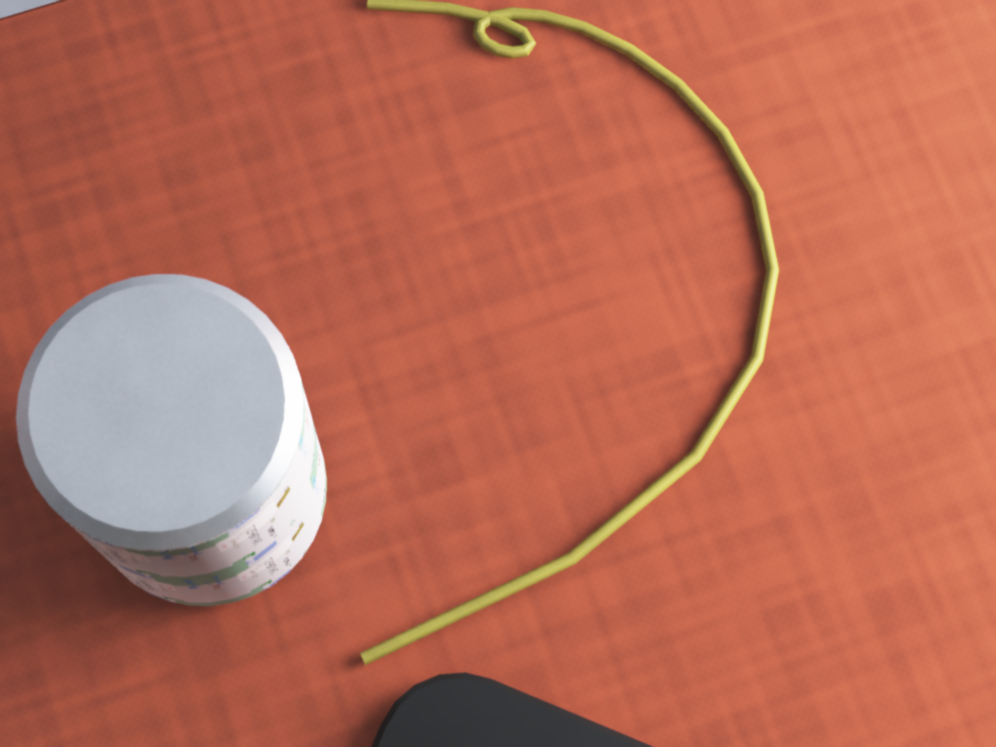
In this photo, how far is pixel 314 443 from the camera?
0.52 metres

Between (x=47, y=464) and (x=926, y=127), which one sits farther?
(x=926, y=127)

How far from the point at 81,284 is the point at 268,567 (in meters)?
0.12

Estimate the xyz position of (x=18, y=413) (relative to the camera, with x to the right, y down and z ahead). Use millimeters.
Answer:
(-124, 10, 471)

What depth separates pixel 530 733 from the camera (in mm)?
549

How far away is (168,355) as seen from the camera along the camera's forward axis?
47.3cm

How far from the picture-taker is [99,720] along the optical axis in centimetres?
55.6

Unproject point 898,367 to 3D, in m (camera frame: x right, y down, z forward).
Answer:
(0.130, -0.002, 0.593)

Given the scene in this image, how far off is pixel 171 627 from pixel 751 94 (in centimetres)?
26.0

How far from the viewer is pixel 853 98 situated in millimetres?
617

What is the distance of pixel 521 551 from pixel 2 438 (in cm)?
16.9

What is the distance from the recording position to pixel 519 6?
2.043 feet

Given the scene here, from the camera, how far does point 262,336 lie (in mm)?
475

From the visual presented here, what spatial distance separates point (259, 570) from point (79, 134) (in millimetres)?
170

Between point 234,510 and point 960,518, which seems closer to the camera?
point 234,510

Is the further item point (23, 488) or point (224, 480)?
point (23, 488)

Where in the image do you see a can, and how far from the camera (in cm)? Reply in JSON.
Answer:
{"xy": [175, 438], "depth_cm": 46.7}

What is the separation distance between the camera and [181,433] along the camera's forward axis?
467 millimetres
